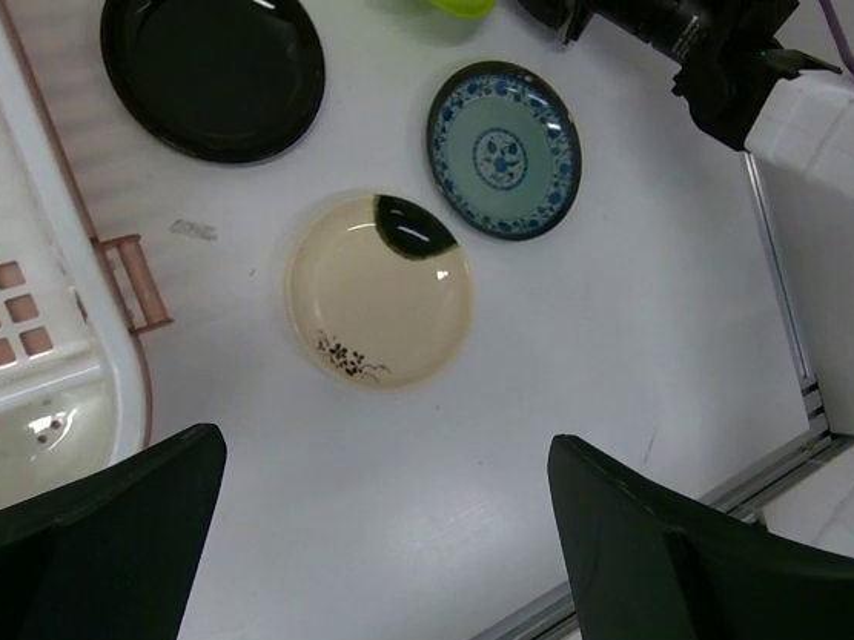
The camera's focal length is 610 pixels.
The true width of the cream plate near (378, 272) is 5.8 inches.
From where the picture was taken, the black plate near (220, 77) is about 16.8 inches away.
